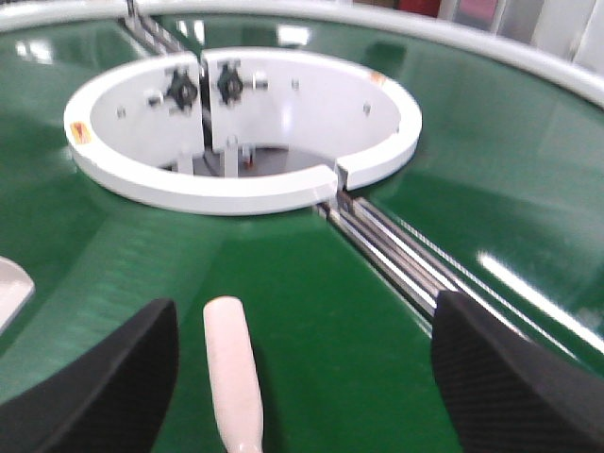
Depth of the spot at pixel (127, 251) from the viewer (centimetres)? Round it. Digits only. 59
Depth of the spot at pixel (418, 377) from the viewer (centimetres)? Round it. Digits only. 47
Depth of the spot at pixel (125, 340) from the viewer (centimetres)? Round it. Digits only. 9
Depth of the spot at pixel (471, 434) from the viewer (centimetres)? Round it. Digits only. 10
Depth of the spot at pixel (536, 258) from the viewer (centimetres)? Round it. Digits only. 64
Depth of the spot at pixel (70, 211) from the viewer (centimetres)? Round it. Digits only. 64
